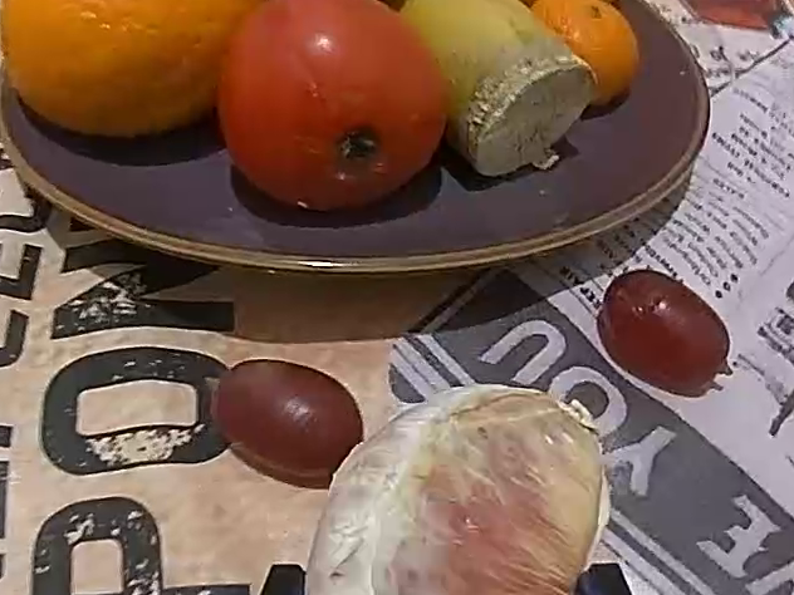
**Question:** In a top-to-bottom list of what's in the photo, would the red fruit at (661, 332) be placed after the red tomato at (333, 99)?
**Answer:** yes

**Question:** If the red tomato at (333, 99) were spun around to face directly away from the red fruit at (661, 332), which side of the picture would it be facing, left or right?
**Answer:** left

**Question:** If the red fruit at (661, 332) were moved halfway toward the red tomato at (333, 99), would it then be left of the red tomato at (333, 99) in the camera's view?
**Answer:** no

